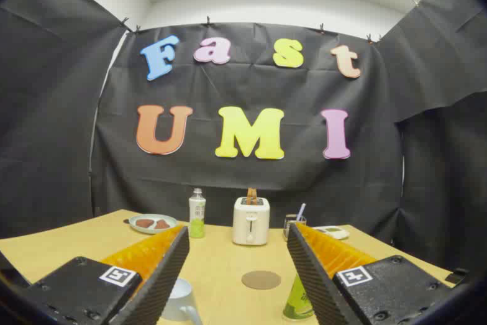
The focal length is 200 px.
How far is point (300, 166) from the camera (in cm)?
92.5
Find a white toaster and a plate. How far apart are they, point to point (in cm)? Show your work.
White toaster: at (250, 221), depth ≈ 61.8 cm
Plate: at (153, 223), depth ≈ 69.1 cm
Difference across the image ≈ 39.2 cm
Depth difference = 69.1 - 61.8 = 7.3 cm
Distance = sqrt(difference across the image^2 + depth difference^2) = sqrt(39.2^2 + 7.3^2) = 39.9 cm
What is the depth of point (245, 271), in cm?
42.2
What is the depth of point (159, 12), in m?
1.381
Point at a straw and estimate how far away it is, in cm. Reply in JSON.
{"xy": [302, 209], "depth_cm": 75.8}
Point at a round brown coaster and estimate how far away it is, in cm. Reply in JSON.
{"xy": [261, 279], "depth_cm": 38.1}
